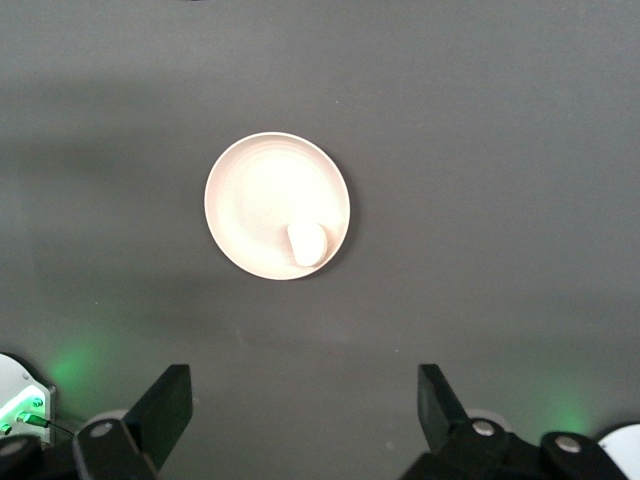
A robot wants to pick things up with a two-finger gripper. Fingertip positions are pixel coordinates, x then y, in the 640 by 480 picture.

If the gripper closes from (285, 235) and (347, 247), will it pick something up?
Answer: Yes

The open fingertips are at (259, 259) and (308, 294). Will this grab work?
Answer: No

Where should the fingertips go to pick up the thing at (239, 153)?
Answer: [[284, 221], [336, 257]]

